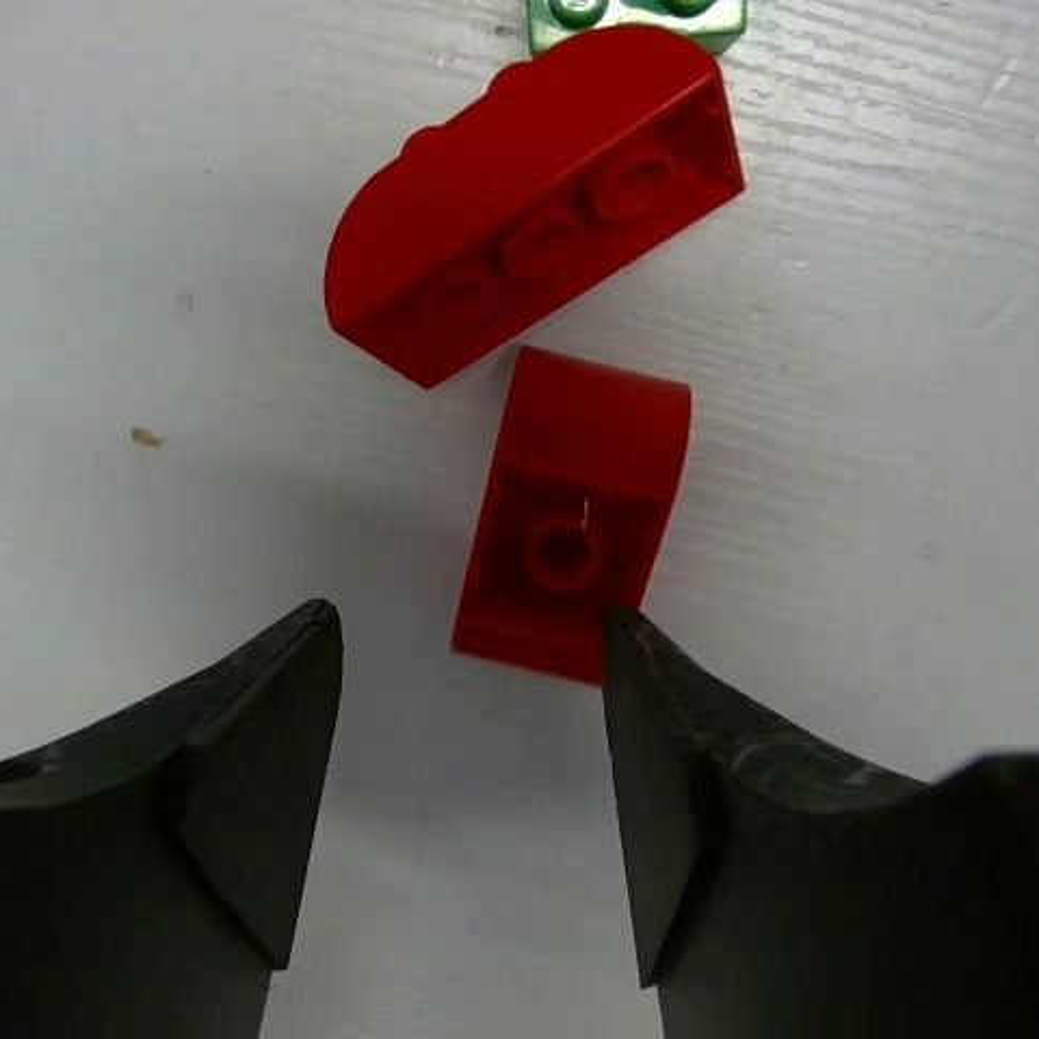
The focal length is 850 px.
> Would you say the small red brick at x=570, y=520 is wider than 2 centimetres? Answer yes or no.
Yes
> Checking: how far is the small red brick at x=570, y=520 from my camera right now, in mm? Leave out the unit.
147
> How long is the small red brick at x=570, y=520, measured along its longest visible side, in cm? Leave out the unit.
5.8
